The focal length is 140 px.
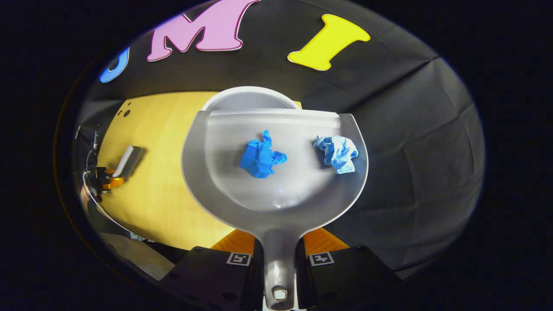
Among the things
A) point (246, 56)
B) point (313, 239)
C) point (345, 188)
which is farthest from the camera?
point (246, 56)

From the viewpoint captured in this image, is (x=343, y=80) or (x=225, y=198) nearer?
(x=225, y=198)

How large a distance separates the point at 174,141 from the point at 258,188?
426 mm

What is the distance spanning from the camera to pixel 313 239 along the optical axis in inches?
3.62

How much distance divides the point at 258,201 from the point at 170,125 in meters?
0.491

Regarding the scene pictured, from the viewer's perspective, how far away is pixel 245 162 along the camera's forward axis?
15.4 cm

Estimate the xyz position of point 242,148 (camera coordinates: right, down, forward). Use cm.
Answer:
(-4.3, -1.5, 16.3)

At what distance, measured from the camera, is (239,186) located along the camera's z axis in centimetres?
15.1

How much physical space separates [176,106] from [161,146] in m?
0.197

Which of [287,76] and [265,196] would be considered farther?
[287,76]

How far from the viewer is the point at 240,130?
168 mm

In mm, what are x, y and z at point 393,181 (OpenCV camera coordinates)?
(500, 109, 433)

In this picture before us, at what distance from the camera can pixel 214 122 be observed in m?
0.168

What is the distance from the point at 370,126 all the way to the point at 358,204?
44.9 cm

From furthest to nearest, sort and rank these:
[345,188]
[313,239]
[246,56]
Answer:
[246,56], [345,188], [313,239]

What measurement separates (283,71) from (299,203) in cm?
46.4

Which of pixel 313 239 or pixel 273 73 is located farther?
pixel 273 73

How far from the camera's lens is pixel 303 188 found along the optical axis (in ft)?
0.504

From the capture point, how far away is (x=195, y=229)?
322mm

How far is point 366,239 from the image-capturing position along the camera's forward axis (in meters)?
0.547

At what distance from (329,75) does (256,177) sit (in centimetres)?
47.3

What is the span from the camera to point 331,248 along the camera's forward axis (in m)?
0.076

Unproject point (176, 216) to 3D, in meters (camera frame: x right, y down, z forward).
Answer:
(-0.318, 0.206, 0.316)
